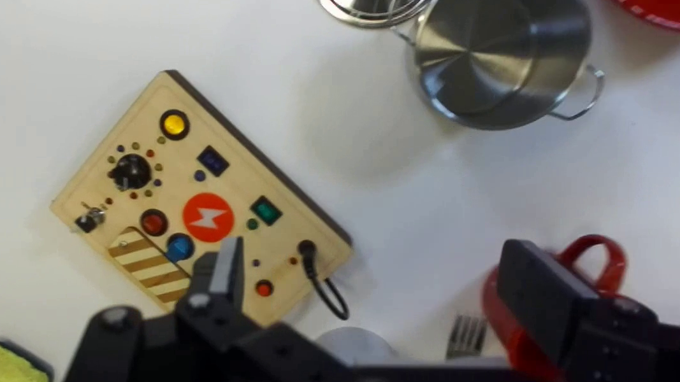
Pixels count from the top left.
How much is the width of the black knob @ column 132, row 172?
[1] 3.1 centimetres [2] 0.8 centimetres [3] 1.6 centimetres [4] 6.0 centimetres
[1]

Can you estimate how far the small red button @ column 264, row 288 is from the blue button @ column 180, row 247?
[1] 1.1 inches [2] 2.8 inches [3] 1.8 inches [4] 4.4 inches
[2]

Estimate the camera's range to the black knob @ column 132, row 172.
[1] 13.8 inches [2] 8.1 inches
[1]

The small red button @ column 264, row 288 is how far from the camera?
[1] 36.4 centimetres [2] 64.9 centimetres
[1]

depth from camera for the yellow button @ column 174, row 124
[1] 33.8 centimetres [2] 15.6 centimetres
[1]

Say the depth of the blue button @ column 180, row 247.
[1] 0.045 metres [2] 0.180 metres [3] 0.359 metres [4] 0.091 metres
[3]

